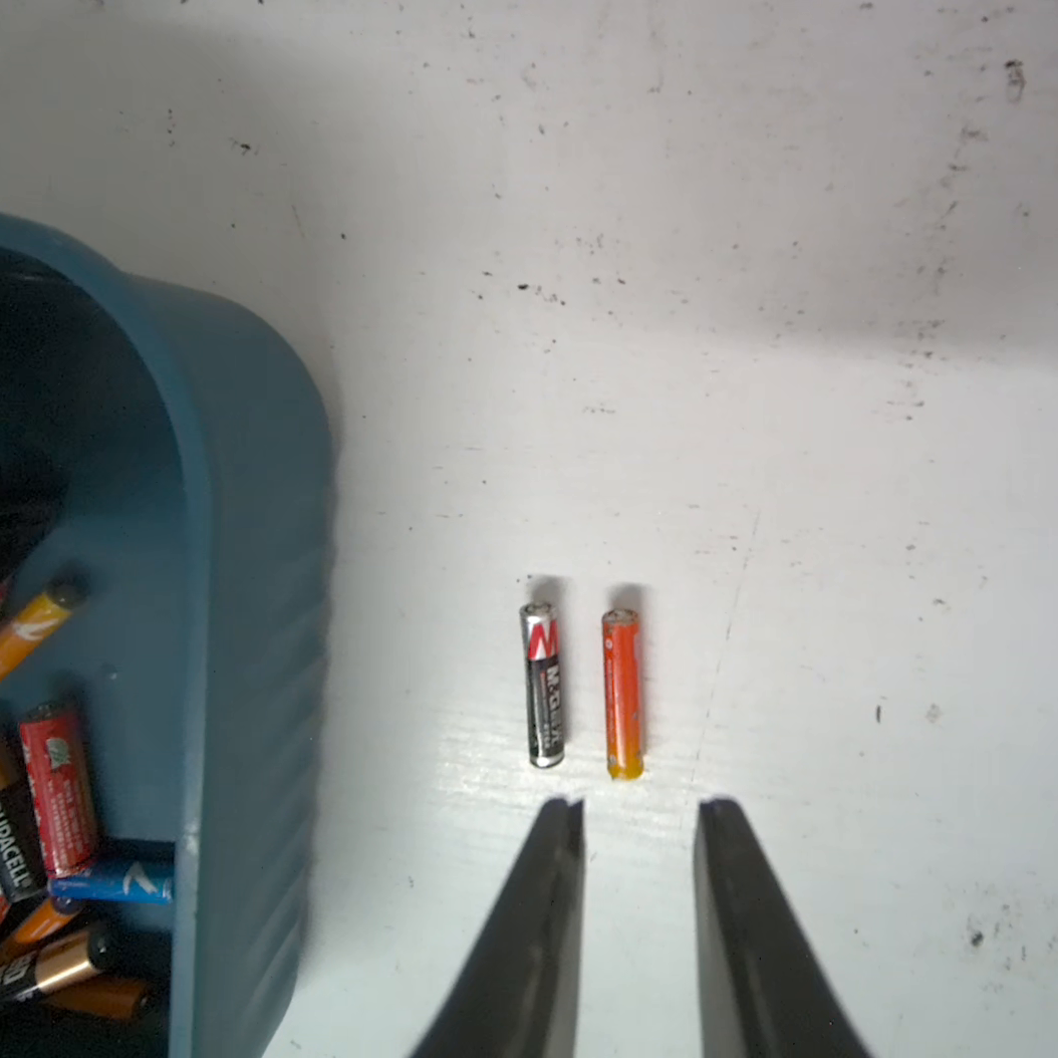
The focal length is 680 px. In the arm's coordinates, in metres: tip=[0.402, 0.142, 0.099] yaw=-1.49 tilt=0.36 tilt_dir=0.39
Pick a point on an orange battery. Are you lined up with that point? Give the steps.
Orange battery: pixel (616, 624)
Going straight down, the gripper lands at: (661, 609)
Offset right in the image: about -0.012 m
Offset up in the image: about -0.002 m
Image right, in the arm's axes = (cos(yaw), sin(yaw)) = (cos(-1.49), sin(-1.49)) = (0.081, -0.997)
Image up, in the arm's axes = (-sin(yaw), cos(yaw)) = (0.997, 0.081)
Move = offset right * image right + offset up * image up = -0.012 * (0.081, -0.997) + (-0.002) * (0.997, 0.081) = (-0.003, 0.012) m
Target = tip + move = (0.402, 0.142) + (-0.003, 0.012) = (0.399, 0.154) m
Length of the move = sqrt((-0.003)^2 + 0.012^2) = 0.012 m
Lined up (within 0.02 m)? 0.012 < 0.02, so yes
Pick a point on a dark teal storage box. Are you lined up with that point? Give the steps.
Dark teal storage box: pixel (41, 357)
Going straight down, the gripper lands at: (661, 609)
Offset right in the image: about -0.184 m
Offset up in the image: about 0.063 m
Image right, in the arm's axes = (cos(yaw), sin(yaw)) = (cos(-1.49), sin(-1.49)) = (0.081, -0.997)
Image up, in the arm's axes = (-sin(yaw), cos(yaw)) = (0.997, 0.081)
Move = offset right * image right + offset up * image up = -0.184 * (0.081, -0.997) + 0.063 * (0.997, 0.081) = (0.048, 0.189) m
Target = tip + move = (0.402, 0.142) + (0.048, 0.189) = (0.450, 0.331) m
Length of the move = sqrt(0.048^2 + 0.189^2) = 0.195 m
Lined up (within 0.02 m)? 0.195 >= 0.02, so no
